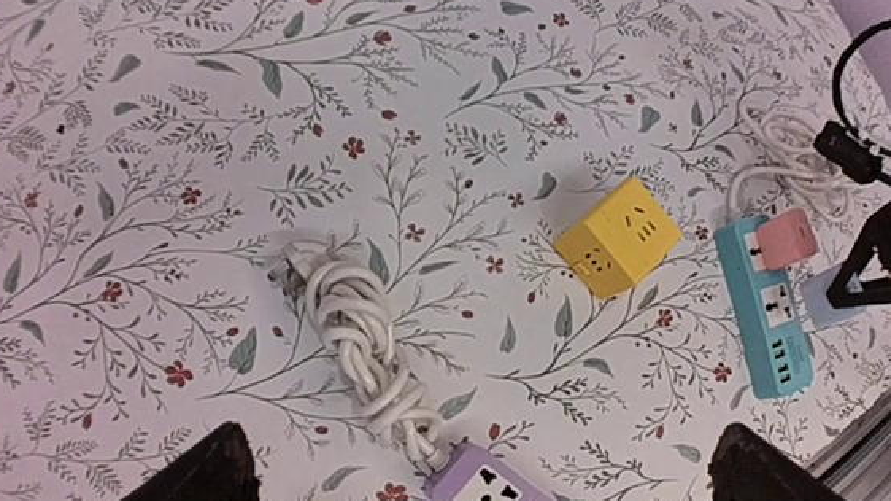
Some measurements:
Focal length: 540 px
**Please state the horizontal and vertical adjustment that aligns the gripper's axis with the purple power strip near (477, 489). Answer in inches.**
Left by 0.1 in, down by 8.3 in

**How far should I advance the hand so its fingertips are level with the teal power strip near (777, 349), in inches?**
9.4 in

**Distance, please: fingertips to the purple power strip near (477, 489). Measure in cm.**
25.0 cm

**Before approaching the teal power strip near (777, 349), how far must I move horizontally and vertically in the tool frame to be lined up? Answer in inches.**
Right by 9.7 in, down by 7.9 in

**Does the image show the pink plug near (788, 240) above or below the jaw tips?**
Above

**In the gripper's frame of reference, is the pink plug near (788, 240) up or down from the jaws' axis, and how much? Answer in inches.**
Down by 4.7 in

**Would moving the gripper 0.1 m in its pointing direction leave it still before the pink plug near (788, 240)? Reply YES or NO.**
YES

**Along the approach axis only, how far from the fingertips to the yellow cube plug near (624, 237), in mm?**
250 mm

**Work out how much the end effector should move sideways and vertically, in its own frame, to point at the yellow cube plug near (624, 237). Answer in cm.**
Right by 9.6 cm, down by 9.6 cm

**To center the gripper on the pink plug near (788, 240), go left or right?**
Right

